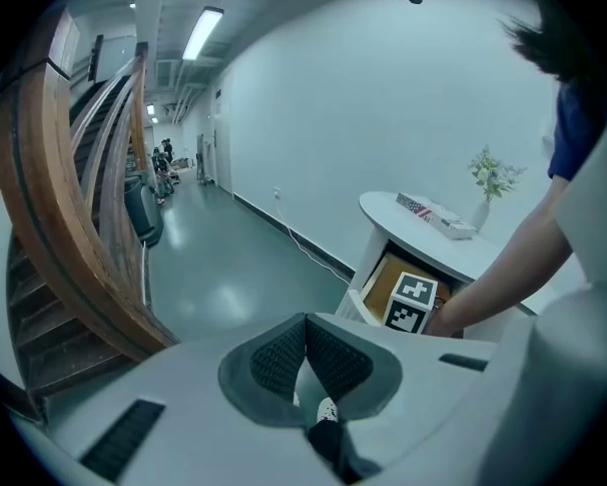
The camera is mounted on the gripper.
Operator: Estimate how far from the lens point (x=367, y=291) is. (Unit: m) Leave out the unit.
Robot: 0.32
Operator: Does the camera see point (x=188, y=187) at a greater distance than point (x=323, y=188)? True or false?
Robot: true
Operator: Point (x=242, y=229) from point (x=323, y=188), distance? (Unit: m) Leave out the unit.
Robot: 1.02
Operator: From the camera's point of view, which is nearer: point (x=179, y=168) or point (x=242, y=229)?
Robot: point (x=242, y=229)
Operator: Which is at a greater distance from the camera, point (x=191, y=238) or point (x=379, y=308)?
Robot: point (x=191, y=238)
